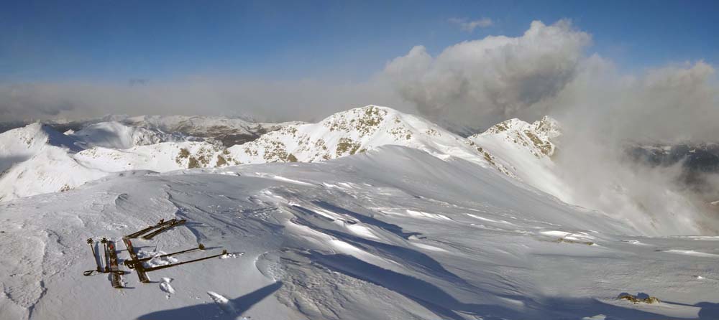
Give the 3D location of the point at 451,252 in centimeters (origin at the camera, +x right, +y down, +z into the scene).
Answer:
(250, 250, 926)

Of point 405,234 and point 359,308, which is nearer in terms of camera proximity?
point 359,308

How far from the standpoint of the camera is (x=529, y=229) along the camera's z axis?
542 inches

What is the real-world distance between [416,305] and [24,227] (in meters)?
7.37

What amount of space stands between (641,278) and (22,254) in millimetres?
11508

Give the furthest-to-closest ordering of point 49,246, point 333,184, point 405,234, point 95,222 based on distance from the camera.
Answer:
point 333,184 → point 405,234 → point 95,222 → point 49,246

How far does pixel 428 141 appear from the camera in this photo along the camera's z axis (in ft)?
244

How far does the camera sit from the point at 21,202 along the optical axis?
8.46m

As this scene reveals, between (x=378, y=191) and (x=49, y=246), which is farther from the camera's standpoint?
(x=378, y=191)

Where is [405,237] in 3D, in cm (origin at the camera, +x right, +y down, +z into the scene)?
(141, 240, 1053)

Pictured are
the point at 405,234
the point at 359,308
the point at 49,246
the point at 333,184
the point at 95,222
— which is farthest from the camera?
the point at 333,184

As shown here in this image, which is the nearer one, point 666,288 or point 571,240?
point 666,288

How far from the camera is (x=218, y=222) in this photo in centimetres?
854

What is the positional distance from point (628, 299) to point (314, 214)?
809cm

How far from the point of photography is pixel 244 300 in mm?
4691

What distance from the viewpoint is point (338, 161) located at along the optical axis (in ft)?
86.5

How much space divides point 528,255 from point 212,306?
8.55 metres

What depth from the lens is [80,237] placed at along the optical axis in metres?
6.27

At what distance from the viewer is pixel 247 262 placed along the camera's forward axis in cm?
592

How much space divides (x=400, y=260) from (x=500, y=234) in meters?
5.98

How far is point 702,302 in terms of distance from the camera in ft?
19.2

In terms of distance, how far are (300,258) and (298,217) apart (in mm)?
3919

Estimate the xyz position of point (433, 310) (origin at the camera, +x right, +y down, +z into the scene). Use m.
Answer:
(1.08, 2.18, 4.96)
